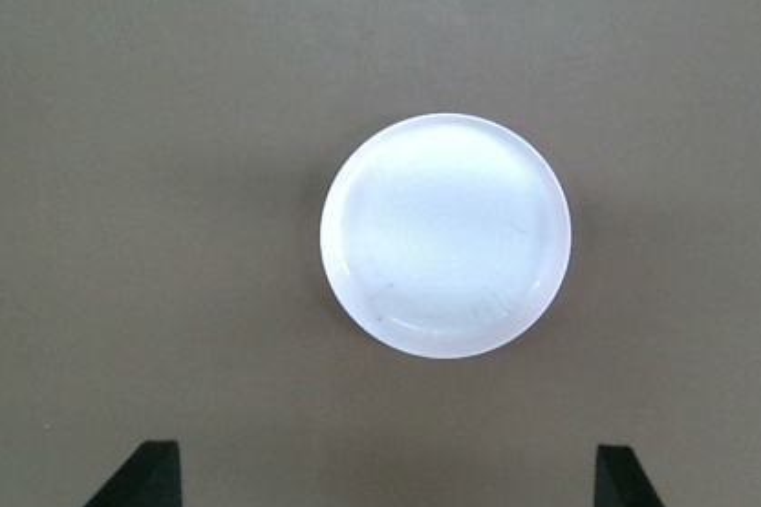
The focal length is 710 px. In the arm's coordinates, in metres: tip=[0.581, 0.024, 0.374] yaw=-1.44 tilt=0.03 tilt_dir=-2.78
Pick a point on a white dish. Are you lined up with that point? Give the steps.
White dish: pixel (447, 220)
Where the gripper would land: (418, 211)
Gap right in the image ~ 0.021 m
Gap up in the image ~ -0.007 m
Image right, in the arm's axes = (cos(yaw), sin(yaw)) = (cos(-1.44), sin(-1.44)) = (0.130, -0.991)
Image up, in the arm's axes = (-sin(yaw), cos(yaw)) = (0.991, 0.130)
Move = gap right * image right + gap up * image up = 0.021 * (0.130, -0.991) + (-0.007) * (0.991, 0.130) = (-0.004, -0.022) m
New position = tip + move = (0.581, 0.024) + (-0.004, -0.022) = (0.577, 0.002) m
Length of the move = sqrt((-0.004)**2 + (-0.022)**2) = 0.022 m
Lined up (within 0.02 m)? 0.022 >= 0.02, so no
